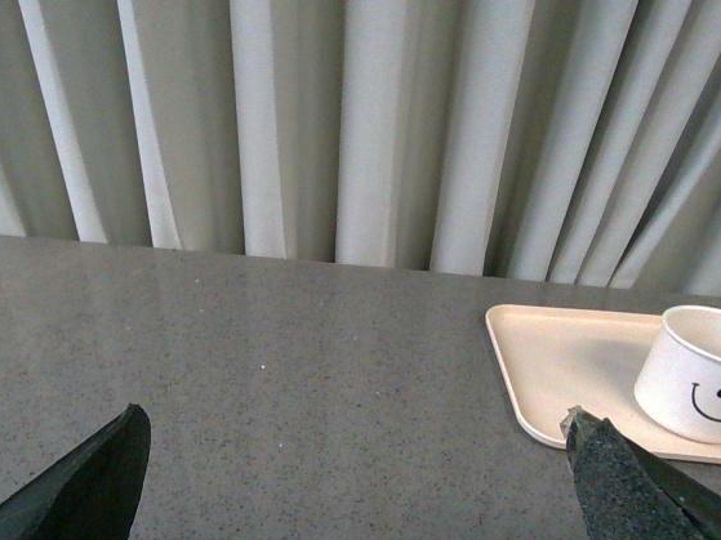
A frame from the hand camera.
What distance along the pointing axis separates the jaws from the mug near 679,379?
approx. 248 millimetres
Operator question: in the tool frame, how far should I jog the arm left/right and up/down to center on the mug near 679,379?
287 millimetres to the right / 176 millimetres down
